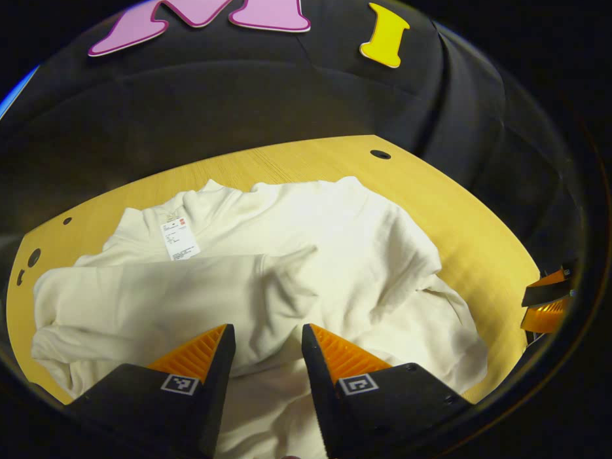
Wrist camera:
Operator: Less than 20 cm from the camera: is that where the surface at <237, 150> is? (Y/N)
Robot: N
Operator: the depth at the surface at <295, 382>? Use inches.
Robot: 4.8 in
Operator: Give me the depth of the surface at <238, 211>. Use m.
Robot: 0.261 m
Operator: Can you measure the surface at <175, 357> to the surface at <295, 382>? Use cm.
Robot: 9.8 cm
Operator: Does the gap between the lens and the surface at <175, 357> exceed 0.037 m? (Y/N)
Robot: Y
